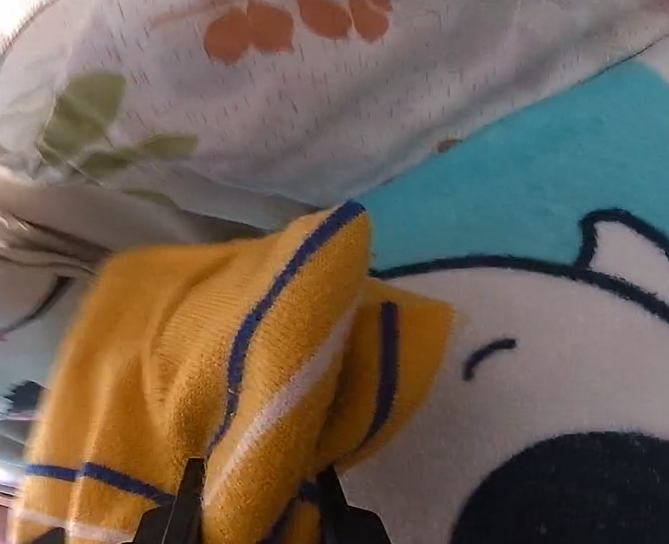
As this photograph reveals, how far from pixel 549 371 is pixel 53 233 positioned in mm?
302

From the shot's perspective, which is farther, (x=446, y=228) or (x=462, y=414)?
(x=446, y=228)

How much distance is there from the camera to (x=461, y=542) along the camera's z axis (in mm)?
138

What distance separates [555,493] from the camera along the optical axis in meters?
0.13

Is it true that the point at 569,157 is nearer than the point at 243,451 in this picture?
No

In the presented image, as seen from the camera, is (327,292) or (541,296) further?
(541,296)

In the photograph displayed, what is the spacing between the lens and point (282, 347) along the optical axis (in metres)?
0.09

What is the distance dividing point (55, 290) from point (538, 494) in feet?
1.02

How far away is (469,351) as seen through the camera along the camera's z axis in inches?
6.88

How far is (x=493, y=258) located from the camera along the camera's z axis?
0.18m

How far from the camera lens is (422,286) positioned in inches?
8.01

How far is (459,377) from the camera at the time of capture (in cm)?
17.3

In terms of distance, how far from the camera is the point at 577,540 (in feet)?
0.37

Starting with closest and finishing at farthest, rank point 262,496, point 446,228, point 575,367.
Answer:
point 262,496, point 575,367, point 446,228

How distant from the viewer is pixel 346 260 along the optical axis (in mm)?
98

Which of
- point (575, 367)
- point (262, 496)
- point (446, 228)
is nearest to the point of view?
point (262, 496)

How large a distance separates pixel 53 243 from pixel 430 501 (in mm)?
283

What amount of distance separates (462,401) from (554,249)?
0.07m

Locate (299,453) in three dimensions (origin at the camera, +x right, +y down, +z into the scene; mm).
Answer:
(-6, 36, 81)

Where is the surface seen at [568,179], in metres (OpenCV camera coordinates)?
(0.102, -0.044, 0.167)

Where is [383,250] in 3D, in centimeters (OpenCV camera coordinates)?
(2.6, -1.1, 22.8)

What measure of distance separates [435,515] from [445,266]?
0.11 metres
